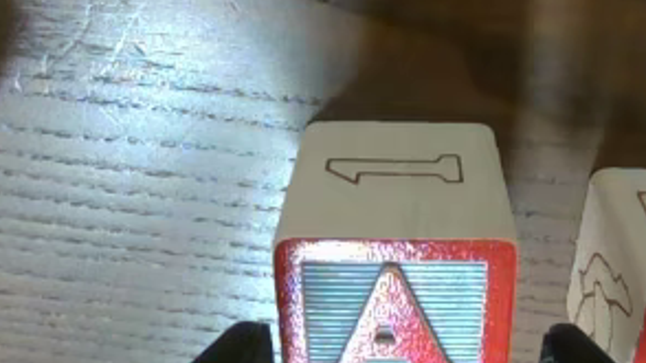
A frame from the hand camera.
the surface at (622, 218) distance from viewpoint: 10.0 cm
the surface at (209, 60) z distance from camera: 10.8 cm
foreground pick, the surface at (14, 269) vs the surface at (447, 238): the surface at (447, 238)
more distant: the surface at (104, 12) or the surface at (161, 289): the surface at (161, 289)
the surface at (220, 139) → the surface at (161, 289) length: 3.4 cm
the surface at (220, 139) observed depth: 11.5 cm
spatial distance the surface at (209, 60) to the surface at (14, 269): 5.6 cm
